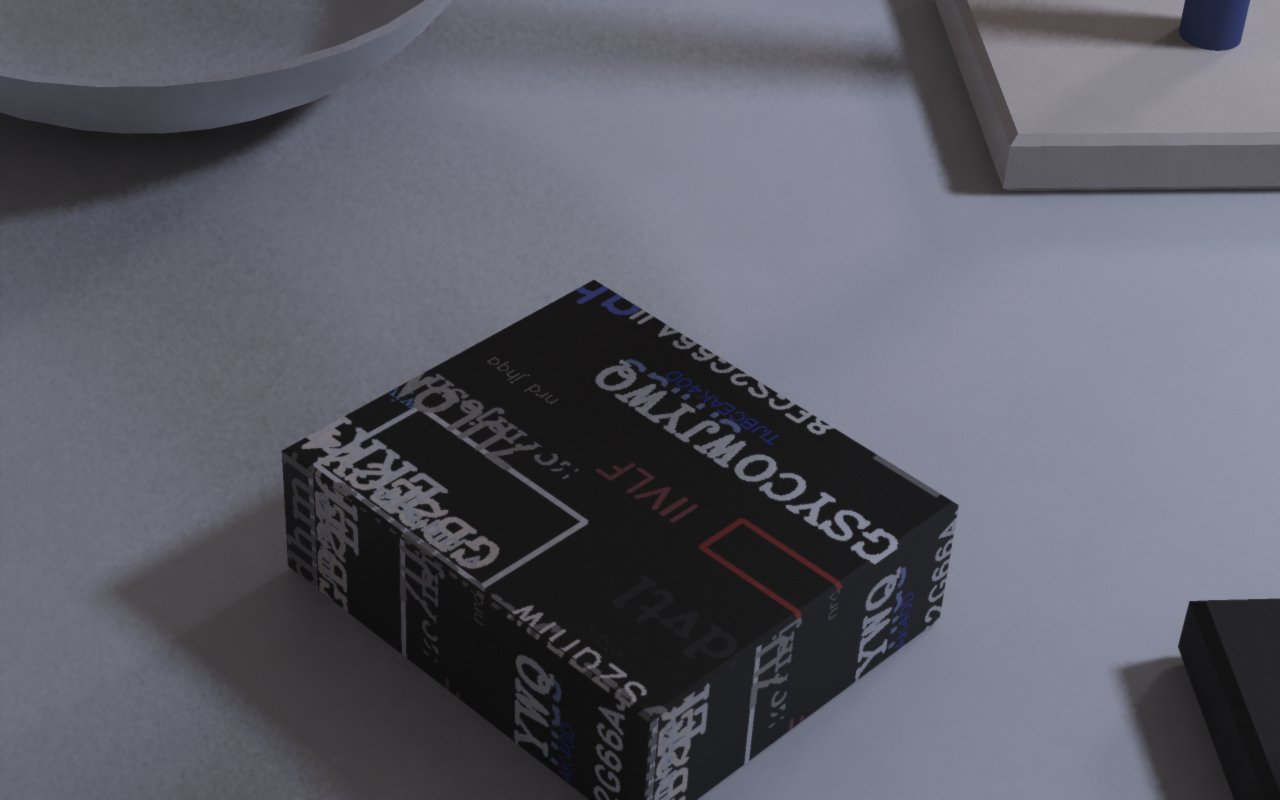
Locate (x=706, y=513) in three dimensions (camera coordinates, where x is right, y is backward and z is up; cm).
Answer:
(1.1, -42.0, -1.9)

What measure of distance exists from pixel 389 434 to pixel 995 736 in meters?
0.117

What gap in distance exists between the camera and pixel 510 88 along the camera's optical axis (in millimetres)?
579

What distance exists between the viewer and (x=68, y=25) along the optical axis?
584mm

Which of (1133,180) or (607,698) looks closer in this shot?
(607,698)

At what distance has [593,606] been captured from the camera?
1.314 ft

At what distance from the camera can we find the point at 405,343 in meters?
0.500

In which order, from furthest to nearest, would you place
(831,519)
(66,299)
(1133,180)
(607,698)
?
(1133,180), (66,299), (831,519), (607,698)

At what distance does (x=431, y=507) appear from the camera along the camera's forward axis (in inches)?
16.45

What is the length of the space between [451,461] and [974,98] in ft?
0.668

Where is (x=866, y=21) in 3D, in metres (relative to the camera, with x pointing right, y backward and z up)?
(0.056, -0.612, 0.094)

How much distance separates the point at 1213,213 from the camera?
1.811 feet

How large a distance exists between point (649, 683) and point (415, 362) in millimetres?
129

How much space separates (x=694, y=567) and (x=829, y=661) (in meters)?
0.030

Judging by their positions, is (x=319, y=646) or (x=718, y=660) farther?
(x=319, y=646)

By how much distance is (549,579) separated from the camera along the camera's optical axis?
405mm

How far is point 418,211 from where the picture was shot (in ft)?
1.764
